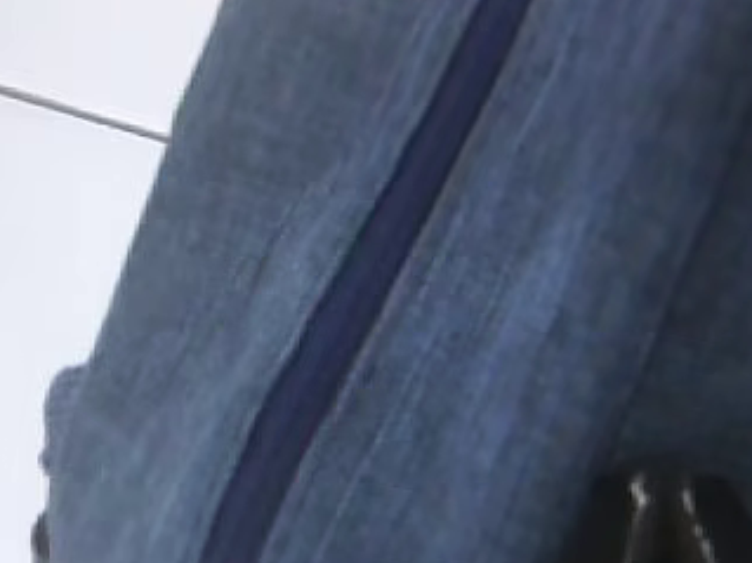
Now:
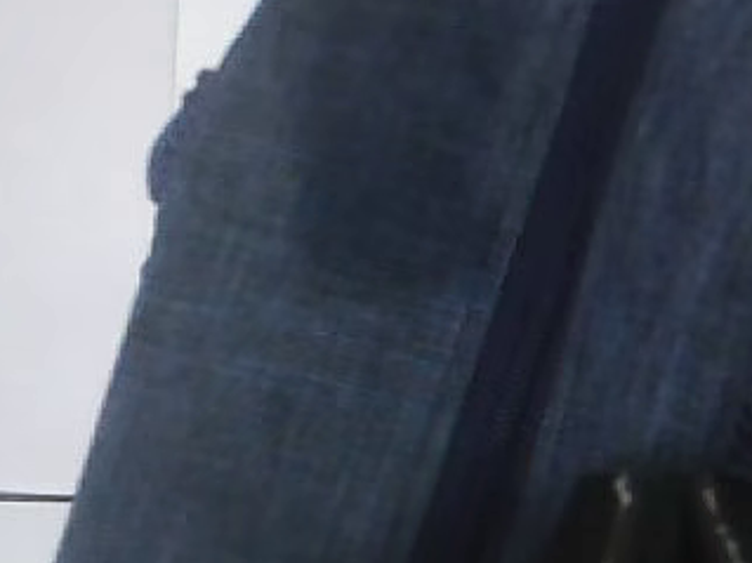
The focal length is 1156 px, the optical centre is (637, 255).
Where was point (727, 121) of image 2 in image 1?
out of view
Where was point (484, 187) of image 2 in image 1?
out of view
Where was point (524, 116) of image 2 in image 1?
out of view
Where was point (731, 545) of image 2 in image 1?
on the gripper
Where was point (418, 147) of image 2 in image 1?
out of view
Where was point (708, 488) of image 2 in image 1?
on the gripper
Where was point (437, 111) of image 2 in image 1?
out of view
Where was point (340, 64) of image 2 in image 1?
out of view
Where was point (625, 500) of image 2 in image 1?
on the gripper
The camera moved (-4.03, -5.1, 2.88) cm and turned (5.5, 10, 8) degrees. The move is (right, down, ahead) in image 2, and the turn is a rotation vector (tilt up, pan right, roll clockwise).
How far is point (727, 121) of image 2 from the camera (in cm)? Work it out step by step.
In image 1: out of view, so can't triangulate
Depth by eye ≈ 12.6 cm
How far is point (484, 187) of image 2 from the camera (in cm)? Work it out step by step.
In image 1: out of view, so can't triangulate
Depth by eye ≈ 12.7 cm
